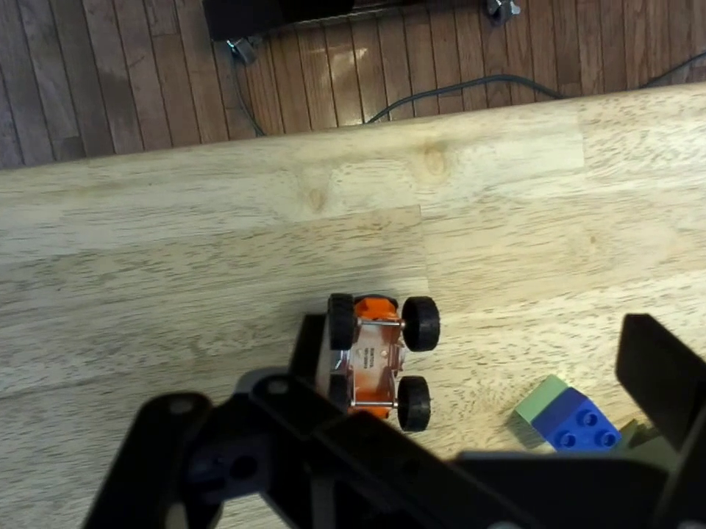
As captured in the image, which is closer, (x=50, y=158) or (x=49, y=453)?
(x=49, y=453)

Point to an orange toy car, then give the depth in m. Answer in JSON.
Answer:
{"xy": [375, 360], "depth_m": 0.265}

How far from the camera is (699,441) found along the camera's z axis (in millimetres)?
88

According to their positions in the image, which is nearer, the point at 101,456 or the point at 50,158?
the point at 101,456

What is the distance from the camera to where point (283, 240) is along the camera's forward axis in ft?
0.94

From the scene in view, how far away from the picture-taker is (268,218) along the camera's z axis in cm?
28.3

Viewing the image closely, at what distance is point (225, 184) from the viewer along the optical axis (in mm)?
278

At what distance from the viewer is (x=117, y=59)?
3.618 ft

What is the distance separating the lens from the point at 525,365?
310 millimetres

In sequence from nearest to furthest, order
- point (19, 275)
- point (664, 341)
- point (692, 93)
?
point (664, 341) < point (19, 275) < point (692, 93)

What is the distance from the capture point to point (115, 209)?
27.4 centimetres

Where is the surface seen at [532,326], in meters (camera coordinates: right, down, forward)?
(0.103, 0.036, 0.307)

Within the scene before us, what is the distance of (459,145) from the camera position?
0.944ft

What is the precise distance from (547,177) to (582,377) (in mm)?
121

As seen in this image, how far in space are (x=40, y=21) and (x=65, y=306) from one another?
105.2cm

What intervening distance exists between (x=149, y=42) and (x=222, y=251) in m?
0.99

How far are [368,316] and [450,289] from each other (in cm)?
6.3

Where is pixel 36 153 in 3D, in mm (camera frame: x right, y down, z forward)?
(-636, -224, 1114)
